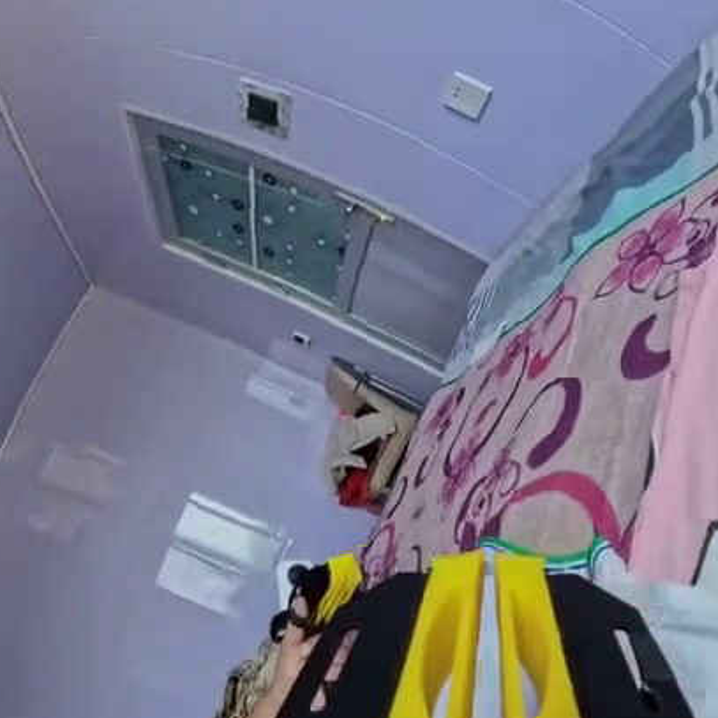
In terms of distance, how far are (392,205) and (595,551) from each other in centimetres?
150.0

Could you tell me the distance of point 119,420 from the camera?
2.98 meters

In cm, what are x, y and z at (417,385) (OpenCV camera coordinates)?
(29.2, 13.1, 257.4)

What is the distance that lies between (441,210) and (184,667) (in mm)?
2649

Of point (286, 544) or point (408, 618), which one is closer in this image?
point (408, 618)

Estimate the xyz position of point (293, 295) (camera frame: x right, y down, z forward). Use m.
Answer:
(-0.308, -0.305, 2.454)

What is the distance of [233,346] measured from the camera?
3241mm

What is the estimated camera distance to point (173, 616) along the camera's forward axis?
257.4cm

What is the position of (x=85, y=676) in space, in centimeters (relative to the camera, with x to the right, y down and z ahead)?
(-173.1, 161.8, 235.0)

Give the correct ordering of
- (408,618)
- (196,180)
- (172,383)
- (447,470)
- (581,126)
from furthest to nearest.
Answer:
(172,383) > (196,180) > (581,126) > (447,470) > (408,618)

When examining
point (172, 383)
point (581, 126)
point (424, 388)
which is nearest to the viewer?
point (581, 126)

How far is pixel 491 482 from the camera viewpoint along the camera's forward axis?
54.0 cm

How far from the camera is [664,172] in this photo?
0.58 m

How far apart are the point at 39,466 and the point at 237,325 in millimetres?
1471

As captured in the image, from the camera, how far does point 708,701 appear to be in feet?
0.39

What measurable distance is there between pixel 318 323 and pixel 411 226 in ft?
3.16

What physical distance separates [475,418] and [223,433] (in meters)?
2.47

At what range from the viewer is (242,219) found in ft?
6.92

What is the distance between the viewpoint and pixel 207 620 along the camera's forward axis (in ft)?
8.50

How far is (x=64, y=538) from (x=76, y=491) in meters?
0.29

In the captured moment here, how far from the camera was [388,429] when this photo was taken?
2637 mm

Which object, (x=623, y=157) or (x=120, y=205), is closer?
(x=623, y=157)

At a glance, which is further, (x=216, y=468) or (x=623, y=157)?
(x=216, y=468)
